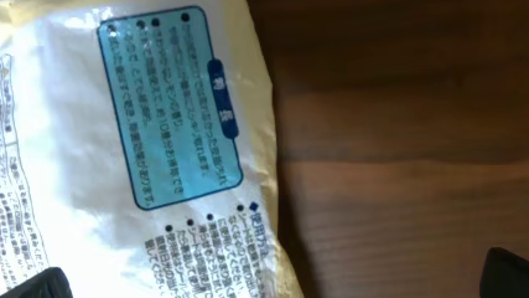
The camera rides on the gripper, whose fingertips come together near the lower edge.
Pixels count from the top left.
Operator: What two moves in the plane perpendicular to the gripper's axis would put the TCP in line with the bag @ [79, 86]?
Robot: 5.9 cm left, 3.6 cm up.
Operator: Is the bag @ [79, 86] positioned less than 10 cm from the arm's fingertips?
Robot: Yes.
